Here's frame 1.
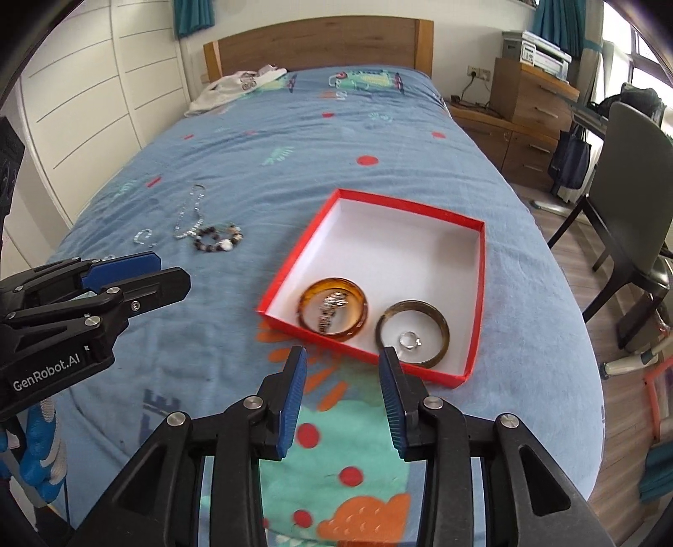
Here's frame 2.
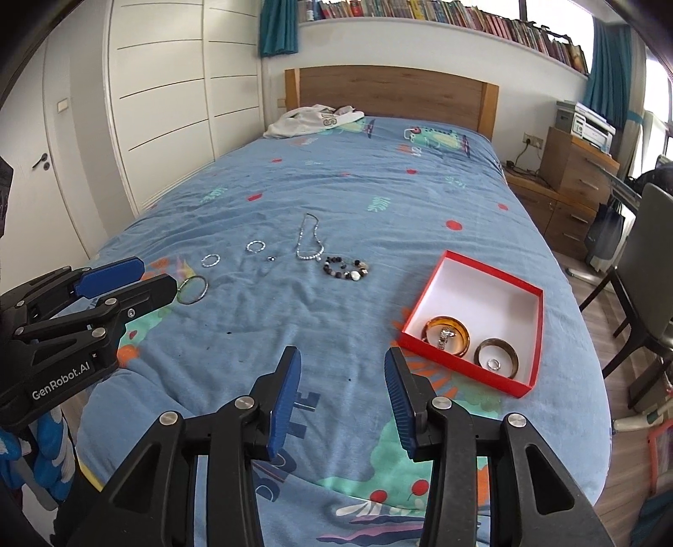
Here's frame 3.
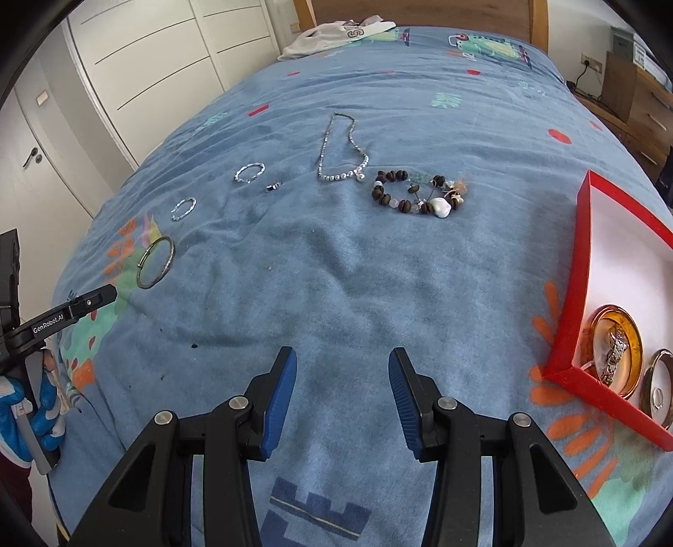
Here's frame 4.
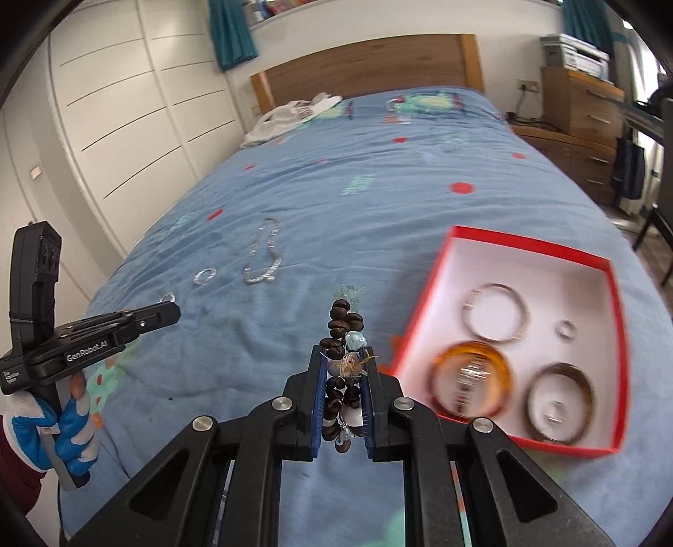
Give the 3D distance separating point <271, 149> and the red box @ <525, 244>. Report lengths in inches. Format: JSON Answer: {"estimate_in": 42.3}
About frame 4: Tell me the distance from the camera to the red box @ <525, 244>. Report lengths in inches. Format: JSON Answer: {"estimate_in": 9.1}
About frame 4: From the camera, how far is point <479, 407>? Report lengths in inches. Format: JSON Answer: {"estimate_in": 6.6}
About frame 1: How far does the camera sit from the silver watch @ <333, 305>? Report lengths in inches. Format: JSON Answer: {"estimate_in": 10.7}
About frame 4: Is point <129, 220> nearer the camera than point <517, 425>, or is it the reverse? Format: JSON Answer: {"estimate": "point <517, 425>"}
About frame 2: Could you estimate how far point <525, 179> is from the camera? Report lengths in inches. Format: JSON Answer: {"estimate_in": 49.8}
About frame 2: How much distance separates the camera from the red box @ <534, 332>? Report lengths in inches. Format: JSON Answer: {"estimate_in": 12.9}
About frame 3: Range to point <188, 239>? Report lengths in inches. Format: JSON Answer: {"estimate_in": 9.7}
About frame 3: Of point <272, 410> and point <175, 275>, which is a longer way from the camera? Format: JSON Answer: {"estimate": "point <175, 275>"}
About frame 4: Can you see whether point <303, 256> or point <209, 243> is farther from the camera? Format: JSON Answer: {"estimate": "point <209, 243>"}
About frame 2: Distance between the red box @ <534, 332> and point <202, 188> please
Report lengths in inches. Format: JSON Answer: {"estimate_in": 40.9}
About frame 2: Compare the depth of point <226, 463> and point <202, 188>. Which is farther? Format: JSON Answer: {"estimate": "point <202, 188>"}
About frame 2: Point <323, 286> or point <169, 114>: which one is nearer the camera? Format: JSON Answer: {"estimate": "point <323, 286>"}
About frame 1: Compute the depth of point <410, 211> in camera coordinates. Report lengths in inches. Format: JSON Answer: {"estimate_in": 12.7}
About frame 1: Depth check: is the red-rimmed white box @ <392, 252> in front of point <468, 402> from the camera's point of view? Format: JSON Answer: {"estimate": false}
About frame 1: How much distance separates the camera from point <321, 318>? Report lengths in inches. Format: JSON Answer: {"estimate_in": 10.4}
